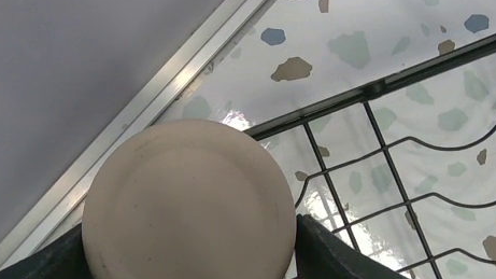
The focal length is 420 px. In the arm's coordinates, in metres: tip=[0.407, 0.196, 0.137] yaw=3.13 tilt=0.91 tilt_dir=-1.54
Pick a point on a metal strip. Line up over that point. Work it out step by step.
Metal strip: pixel (197, 66)
Where the gripper would land: (202, 223)
Gap right in the picture ≈ -0.016 m
Gap up in the picture ≈ 0.093 m
Picture right, in the arm's axes = (cos(yaw), sin(yaw)) = (cos(3.13), sin(3.13)) = (-1.000, 0.012)
Picture up, in the arm's axes = (-sin(yaw), cos(yaw)) = (-0.012, -1.000)
Move = gap right × picture right + gap up × picture up = -0.016 × (-1.000, 0.012) + 0.093 × (-0.012, -1.000) = (0.015, -0.093) m
Target = tip + move = (0.407, 0.196) + (0.015, -0.093) = (0.422, 0.103) m
Distance to move = √(0.015² + (-0.093)²) = 0.094 m
Already lined up (within 0.02 m)? 0.094 ≥ 0.02, so no
